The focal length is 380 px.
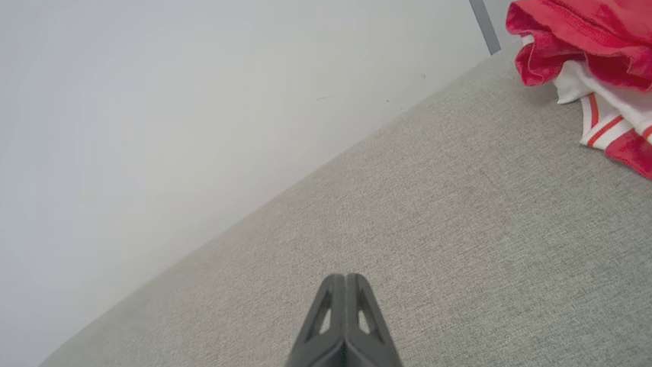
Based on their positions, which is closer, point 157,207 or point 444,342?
point 444,342

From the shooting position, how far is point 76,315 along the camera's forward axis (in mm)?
749

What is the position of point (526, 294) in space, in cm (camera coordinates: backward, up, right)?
(-17.5, -5.4, 9.8)

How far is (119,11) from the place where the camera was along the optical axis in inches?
20.17

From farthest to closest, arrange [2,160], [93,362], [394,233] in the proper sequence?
[2,160] → [93,362] → [394,233]

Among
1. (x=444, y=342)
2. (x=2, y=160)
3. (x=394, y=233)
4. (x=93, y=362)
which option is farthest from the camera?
(x=2, y=160)

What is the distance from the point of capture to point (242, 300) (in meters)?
0.310

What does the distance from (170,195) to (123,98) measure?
0.168 metres

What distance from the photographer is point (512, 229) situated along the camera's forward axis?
208 mm

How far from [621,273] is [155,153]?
616 mm

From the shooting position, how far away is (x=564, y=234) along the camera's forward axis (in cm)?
18.8

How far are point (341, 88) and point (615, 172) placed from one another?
44.7cm

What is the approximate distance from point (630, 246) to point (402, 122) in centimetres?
24.5

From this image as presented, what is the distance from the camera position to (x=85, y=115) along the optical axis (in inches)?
22.34

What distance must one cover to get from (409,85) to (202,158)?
0.354 metres

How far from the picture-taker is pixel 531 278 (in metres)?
0.180

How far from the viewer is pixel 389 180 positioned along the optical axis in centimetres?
31.4

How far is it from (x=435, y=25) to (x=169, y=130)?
43.4 cm

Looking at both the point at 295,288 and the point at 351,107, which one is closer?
the point at 295,288

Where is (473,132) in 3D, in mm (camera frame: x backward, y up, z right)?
(-299, 40, 117)

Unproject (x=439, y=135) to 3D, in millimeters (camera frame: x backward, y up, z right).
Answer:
(-324, 41, 97)

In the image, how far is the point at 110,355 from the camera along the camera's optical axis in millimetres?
399

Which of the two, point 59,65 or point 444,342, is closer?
point 444,342
